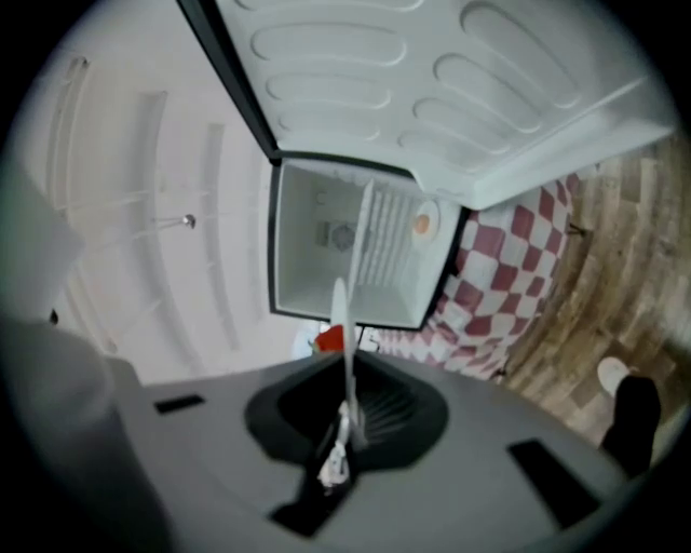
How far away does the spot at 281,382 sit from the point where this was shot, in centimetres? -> 6.2cm
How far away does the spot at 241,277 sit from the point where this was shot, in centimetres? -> 315.6cm
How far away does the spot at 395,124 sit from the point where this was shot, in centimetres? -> 16.7cm
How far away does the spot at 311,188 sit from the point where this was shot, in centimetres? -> 48.5cm
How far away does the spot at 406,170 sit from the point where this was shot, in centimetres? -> 24.5cm
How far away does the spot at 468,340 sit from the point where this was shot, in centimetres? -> 34.2cm
